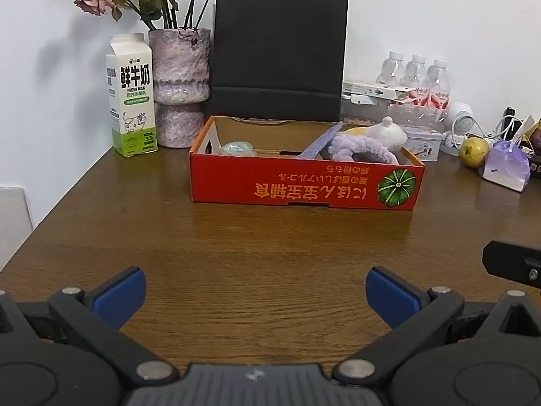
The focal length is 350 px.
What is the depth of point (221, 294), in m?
0.31
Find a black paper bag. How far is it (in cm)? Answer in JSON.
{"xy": [279, 54], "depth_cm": 63.2}
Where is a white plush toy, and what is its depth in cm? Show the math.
Position in the image: (388, 133)
Opposite edges: (375, 124), (399, 150)
Size in pixels = √((399 - 375)² + (150 - 124)²) = 35 px
Physical size ≈ 5.2 cm
Depth = focal length · physical size / size in pixels = 350 · 5.2 / 35 = 52.0 cm
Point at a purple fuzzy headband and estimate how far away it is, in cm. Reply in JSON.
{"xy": [356, 150], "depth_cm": 45.2}
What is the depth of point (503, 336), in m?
0.06
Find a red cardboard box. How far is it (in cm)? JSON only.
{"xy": [304, 186], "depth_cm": 46.6}
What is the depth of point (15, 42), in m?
0.68
